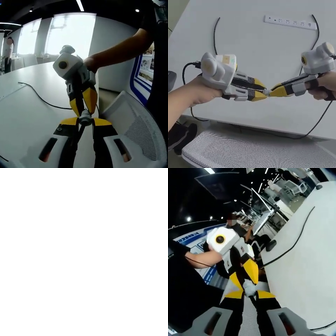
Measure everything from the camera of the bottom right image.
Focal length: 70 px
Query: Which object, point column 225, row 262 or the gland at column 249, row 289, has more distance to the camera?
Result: The more distant is point column 225, row 262.
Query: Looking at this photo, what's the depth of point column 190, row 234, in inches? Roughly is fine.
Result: I'd estimate 70 inches.
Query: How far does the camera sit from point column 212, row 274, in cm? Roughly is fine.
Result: That's 148 centimeters.
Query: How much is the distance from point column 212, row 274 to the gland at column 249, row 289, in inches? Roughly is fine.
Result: roughly 67 inches
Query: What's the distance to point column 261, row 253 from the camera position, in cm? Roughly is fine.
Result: Maybe 60 centimeters.
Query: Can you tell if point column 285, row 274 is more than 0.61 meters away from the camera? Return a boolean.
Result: False
